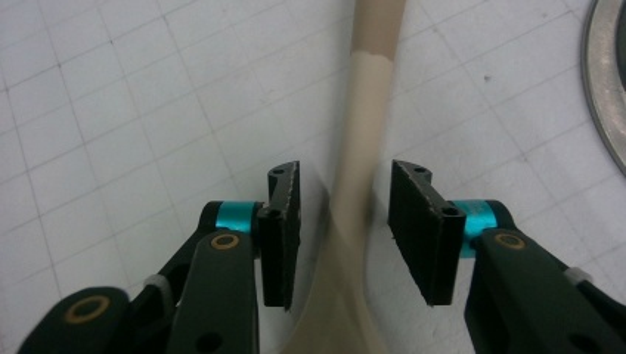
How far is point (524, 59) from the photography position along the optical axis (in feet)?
0.373

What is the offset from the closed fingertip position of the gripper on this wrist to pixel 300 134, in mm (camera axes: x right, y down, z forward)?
(-13, -23, 3)

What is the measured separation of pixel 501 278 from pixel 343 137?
68 millimetres

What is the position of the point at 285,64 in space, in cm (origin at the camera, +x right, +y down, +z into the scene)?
(-1.0, -4.3, 12.3)

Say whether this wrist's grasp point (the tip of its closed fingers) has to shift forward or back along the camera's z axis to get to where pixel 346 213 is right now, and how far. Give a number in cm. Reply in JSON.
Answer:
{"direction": "back", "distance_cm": 1.9}

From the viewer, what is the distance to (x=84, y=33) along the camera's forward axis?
0.444 ft

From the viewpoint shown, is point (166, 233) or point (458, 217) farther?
point (166, 233)

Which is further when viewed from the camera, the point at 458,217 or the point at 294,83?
the point at 294,83

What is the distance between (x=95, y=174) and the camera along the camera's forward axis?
0.121 meters

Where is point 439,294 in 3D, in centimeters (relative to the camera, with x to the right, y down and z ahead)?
(2.8, 2.6, 7.0)

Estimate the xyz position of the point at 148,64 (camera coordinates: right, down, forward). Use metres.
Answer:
(-0.066, -0.046, 0.129)

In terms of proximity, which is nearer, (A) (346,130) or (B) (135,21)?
(A) (346,130)

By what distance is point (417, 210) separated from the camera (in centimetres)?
7.6

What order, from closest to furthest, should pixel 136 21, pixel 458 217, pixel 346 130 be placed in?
pixel 458 217
pixel 346 130
pixel 136 21

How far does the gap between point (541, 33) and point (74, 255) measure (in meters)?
0.187

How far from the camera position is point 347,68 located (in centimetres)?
12.0

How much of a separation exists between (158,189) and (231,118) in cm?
3.7

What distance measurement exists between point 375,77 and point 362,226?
2.16 inches

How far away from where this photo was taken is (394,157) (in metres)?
0.107

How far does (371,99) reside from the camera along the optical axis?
11.3 cm

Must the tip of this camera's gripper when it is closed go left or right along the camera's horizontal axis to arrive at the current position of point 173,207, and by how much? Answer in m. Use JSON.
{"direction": "left", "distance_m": 0.059}

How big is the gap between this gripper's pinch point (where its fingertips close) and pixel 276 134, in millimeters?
32

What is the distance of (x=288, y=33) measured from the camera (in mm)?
126

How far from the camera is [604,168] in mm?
102

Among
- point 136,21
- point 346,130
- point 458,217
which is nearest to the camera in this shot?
point 458,217

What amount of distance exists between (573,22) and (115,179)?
17.7 centimetres

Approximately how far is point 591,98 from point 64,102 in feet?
0.643
